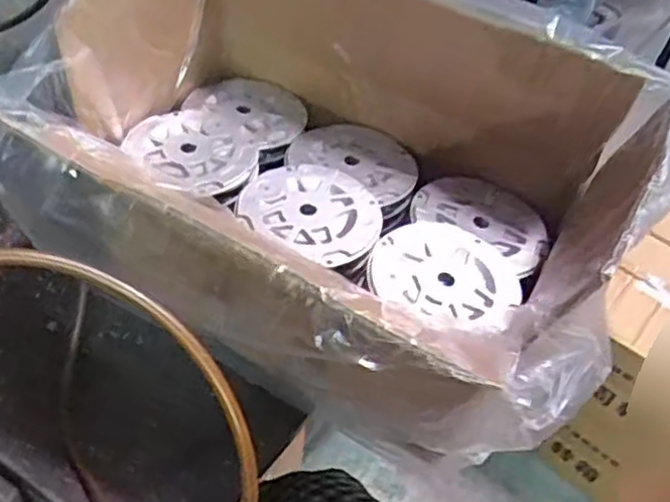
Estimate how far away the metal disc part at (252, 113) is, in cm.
78.6
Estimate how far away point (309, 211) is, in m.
0.685
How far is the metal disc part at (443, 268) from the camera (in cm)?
64.3
